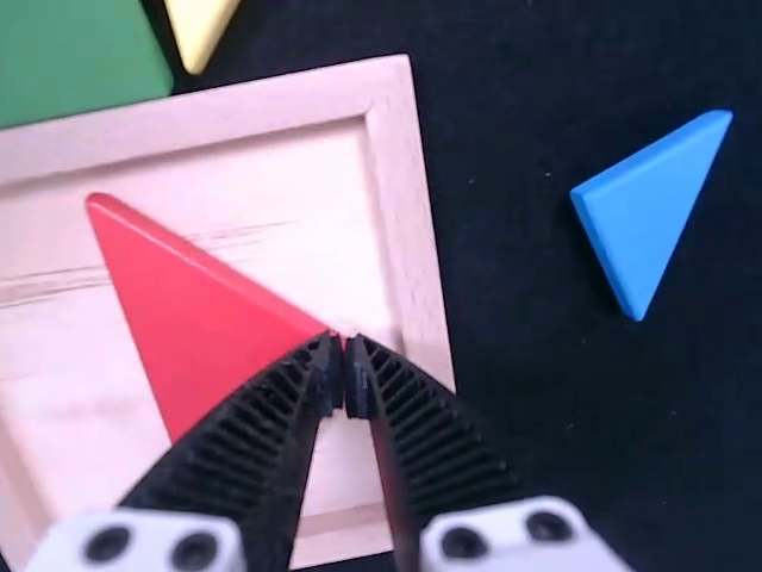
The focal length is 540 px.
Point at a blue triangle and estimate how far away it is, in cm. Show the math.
Position in the image: (648, 207)
Endpoints: (595, 176), (689, 218)
Size in the image = √((689 - 595)² + (218 - 176)²) = 103 px
True size ≈ 2.4 cm
Depth = focal length · true size / size in the image = 540 · 2.4 / 103 = 12.6 cm
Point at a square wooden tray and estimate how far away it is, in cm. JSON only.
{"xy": [398, 180], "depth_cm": 12.1}
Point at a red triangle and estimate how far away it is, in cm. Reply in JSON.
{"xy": [189, 310], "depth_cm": 13.2}
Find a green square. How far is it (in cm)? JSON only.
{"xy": [73, 60], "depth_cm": 10.7}
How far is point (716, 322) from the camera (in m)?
0.14
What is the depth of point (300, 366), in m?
0.12
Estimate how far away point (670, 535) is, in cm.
16.5
